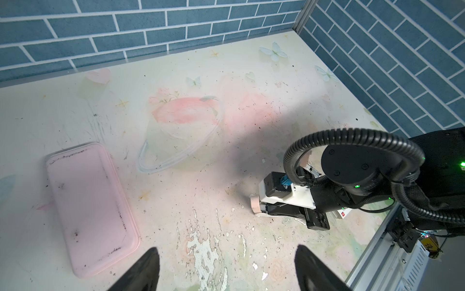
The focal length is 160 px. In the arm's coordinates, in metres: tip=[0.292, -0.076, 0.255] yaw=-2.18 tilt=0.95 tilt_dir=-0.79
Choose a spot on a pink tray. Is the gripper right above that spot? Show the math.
Pink tray: pixel (100, 233)
Spot straight below the gripper: (193, 248)
Gap right in the image ≈ -0.150 m
Gap up in the image ≈ 0.022 m
Image right, in the arm's axes = (cos(yaw), sin(yaw)) = (cos(-2.18), sin(-2.18)) = (-0.572, -0.820)
Image up, in the arm's axes = (-sin(yaw), cos(yaw)) = (0.820, -0.572)
Move = gap right × image right + gap up × image up = -0.150 × (-0.572, -0.820) + 0.022 × (0.820, -0.572) = (0.104, 0.110) m
Goal = tip + move = (0.292, -0.076) + (0.104, 0.110) = (0.396, 0.034) m
Length of the move = √(0.104² + 0.110²) = 0.151 m
Lined up (within 0.02 m)? 0.151 ≥ 0.02, so no
